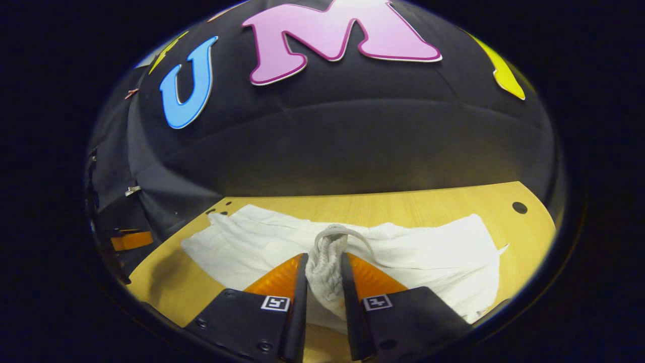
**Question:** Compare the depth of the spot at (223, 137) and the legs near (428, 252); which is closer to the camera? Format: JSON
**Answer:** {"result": "legs near (428, 252)"}

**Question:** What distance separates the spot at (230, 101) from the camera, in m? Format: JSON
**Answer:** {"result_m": 0.256}

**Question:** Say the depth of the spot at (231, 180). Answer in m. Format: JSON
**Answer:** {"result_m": 0.451}

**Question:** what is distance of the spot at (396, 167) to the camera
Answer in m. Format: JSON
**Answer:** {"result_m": 0.305}

